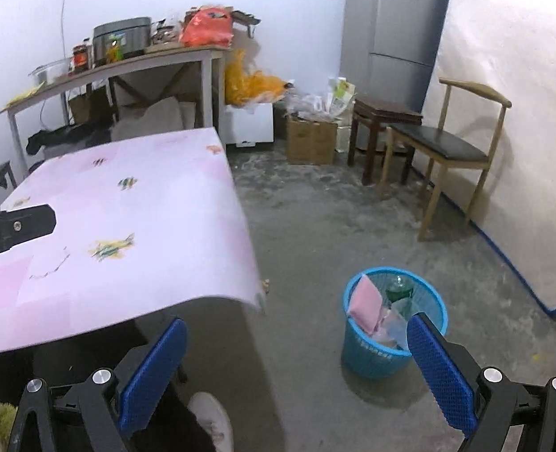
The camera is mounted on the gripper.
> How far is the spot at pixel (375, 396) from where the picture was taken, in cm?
54.9 cm
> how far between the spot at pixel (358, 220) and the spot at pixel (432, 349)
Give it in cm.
112.1 cm
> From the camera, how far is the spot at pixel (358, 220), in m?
1.162 m
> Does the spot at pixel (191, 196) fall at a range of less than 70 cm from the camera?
yes
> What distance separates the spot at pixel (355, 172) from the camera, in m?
1.578 m
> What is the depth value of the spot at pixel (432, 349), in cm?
8.2 cm
